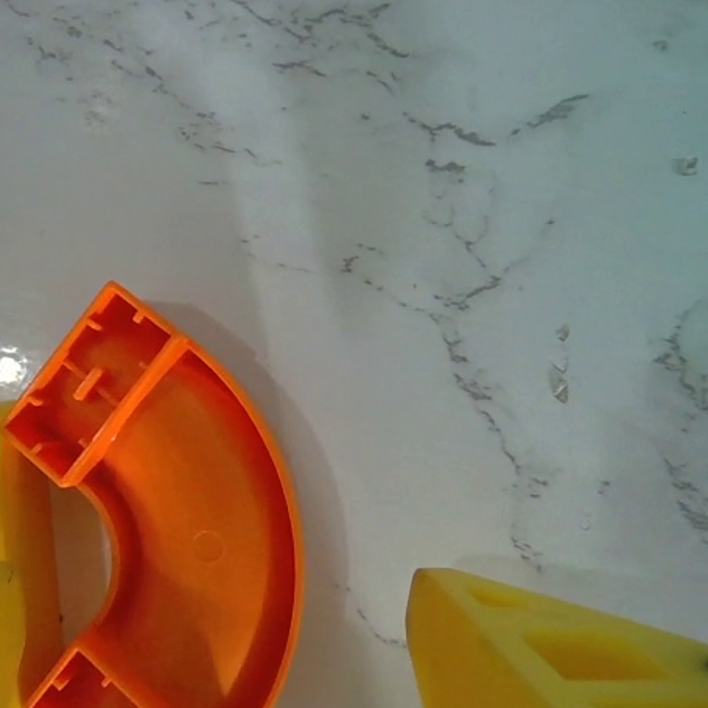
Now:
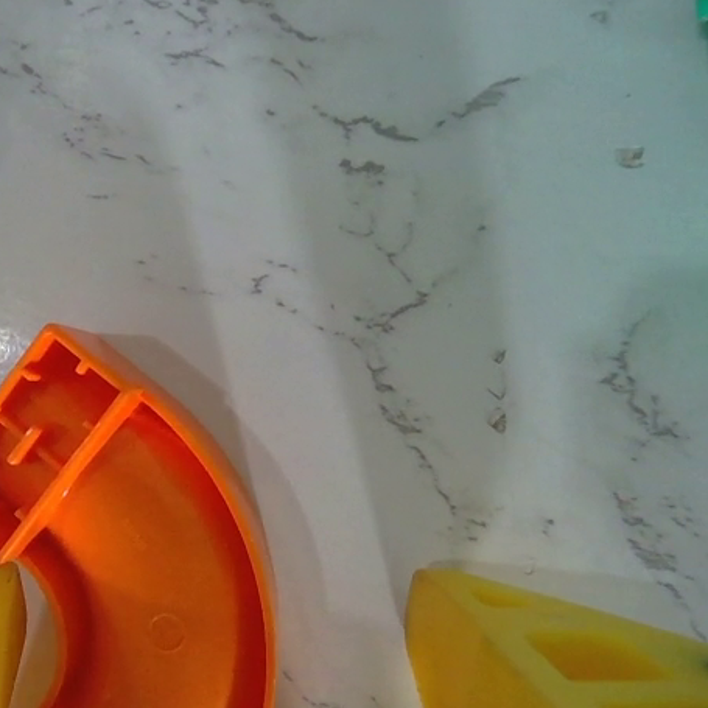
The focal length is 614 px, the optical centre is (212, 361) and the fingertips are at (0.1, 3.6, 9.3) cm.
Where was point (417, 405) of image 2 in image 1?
[488, 375]
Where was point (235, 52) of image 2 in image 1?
[336, 64]
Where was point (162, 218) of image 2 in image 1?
[265, 204]
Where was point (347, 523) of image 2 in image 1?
[421, 477]
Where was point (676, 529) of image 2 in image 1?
out of view
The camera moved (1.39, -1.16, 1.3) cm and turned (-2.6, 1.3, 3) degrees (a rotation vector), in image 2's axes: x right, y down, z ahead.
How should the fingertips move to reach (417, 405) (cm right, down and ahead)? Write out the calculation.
In image 1: (488, 375)
Lens distortion: small
With the camera's turn undone = (488, 375) rotated by (2.6, -1.3, -3) degrees = (471, 333)
Disparity in y = 333 - 405 = -72 px
Pixels from centre = 333 - 361 = -28 px
Depth = (focal length × move down - pixels from centre × move ahead) / disparity = (614 × (-1.16) - (-28) × 1.3) / (-72) = (-712.24 - (-36.4)) / (-72) = -675.84 / (-72) = 9.4 cm
Right of the camera = (x - centre x) × depth / focal length = (417 - 212) × 9.4 / 614 = 3.1 cm
Down from the camera = (y - centre y) × depth / focal length = (405 - 361) × 9.4 / 614 = 0.7 cm
From the fingertips = (right, down, depth) - fingertips = (3.1, 0.7, 9.4) - (0.1, 3.6, 9.3) = (3.0, -2.9, 0.1) cm
Between the fingers? no
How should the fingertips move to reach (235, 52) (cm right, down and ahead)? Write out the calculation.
In image 1: (336, 64)
Lens distortion: small
With the camera's turn undone = (336, 64) rotated by (2.6, -1.3, -3) degrees = (308, 24)
Disparity in x = 308 - 235 = 73 px
Pixels from centre = 308 - 212 = 96 px
Depth = (focal length × move right - pixels from centre × move ahead) / disparity = (614 × 1.39 - 96 × 1.3) / 73 = (853.46 - 124.8) / 73 = 728.66 / 73 = 10.0 cm
Right of the camera = (x - centre x) × depth / focal length = (235 - 212) × 10.0 / 614 = 0.4 cm
Down from the camera = (y - centre y) × depth / focal length = (52 - 361) × 10.0 / 614 = -5.0 cm
From the fingertips = (right, down, depth) - fingertips = (0.4, -5.0, 10.0) - (0.1, 3.6, 9.3) = (0.3, -8.6, 0.7) cm
Between the fingers? no
